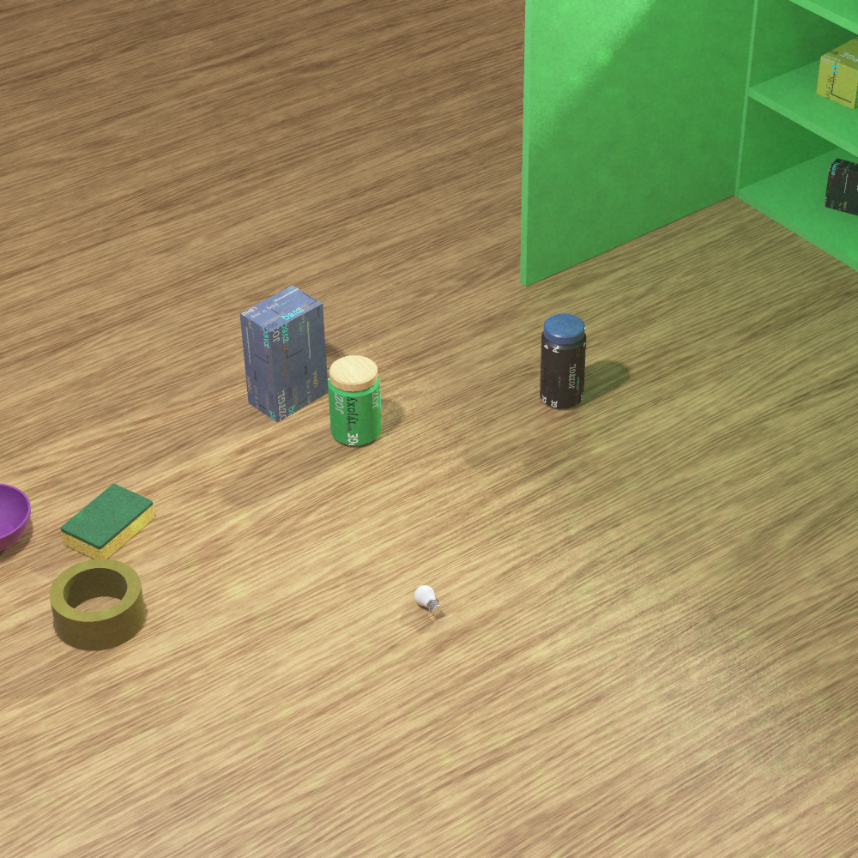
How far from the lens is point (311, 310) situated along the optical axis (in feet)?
8.095

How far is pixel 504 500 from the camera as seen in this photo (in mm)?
2389

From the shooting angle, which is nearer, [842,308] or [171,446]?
[171,446]

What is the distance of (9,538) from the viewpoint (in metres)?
2.290

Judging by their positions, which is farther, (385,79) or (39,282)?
(385,79)

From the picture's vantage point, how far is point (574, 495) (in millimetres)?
2395

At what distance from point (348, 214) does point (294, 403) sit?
0.510 m

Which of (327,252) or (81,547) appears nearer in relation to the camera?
(81,547)

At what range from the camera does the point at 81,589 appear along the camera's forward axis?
2240 millimetres

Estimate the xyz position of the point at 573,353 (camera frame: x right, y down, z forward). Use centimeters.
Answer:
(19.4, -10.2, 247.2)

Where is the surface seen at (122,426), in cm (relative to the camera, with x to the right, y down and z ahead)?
(-41.9, -0.3, 252.1)

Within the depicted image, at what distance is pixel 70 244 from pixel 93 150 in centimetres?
29.0

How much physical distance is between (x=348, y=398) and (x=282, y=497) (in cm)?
15.6

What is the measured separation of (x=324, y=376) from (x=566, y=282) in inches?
17.44

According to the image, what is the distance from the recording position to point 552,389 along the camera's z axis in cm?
251.2

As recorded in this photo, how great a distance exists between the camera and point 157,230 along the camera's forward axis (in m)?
2.908

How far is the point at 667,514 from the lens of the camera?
236.3 cm
